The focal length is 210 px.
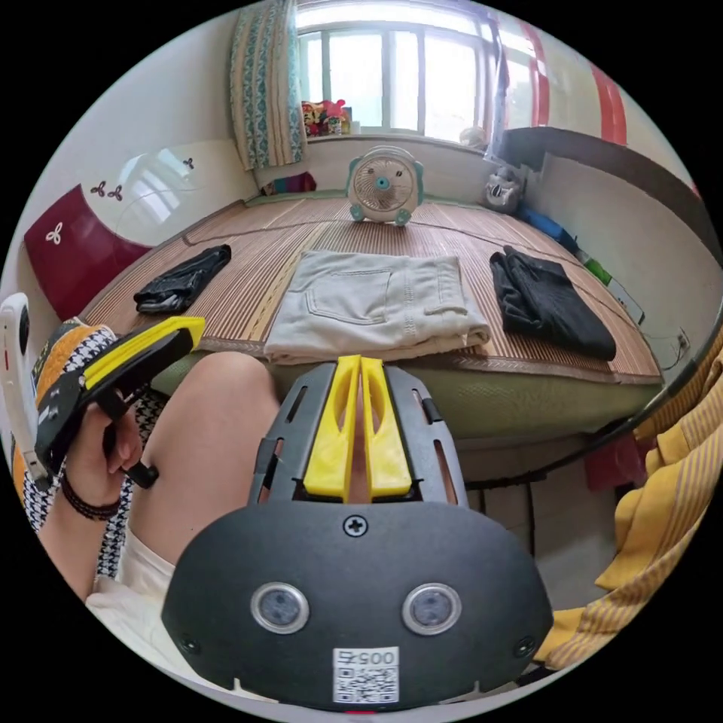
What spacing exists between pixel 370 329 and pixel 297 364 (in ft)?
0.49

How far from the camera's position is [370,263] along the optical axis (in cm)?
46.4

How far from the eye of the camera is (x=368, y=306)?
380mm

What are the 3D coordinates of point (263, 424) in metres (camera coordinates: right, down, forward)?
(-0.145, 0.084, 0.281)

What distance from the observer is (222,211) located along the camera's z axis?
3.733 ft

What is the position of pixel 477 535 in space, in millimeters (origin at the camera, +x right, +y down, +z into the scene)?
(31, 45, 41)

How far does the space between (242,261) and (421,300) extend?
0.65m

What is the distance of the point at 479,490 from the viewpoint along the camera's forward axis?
2.272ft

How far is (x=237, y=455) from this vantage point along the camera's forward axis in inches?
8.95

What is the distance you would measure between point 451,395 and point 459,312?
0.15 m

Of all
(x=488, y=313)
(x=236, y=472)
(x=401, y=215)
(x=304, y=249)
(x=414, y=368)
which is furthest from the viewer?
(x=401, y=215)

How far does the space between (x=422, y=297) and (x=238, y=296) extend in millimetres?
459

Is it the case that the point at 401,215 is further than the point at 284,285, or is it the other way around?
the point at 401,215

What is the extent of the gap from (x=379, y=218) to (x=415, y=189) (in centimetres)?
20.5

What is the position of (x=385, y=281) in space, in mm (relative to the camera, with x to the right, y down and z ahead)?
(46, -174, 414)

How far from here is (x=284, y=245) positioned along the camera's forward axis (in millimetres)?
670

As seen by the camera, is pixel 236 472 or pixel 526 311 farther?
pixel 526 311

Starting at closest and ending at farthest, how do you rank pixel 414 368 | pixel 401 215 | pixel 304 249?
pixel 414 368 → pixel 304 249 → pixel 401 215

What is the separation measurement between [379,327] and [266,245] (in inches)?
27.06

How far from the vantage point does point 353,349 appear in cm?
33.8

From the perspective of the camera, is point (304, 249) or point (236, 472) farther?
point (304, 249)

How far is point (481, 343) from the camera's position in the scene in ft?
1.24

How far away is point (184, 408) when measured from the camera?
218mm
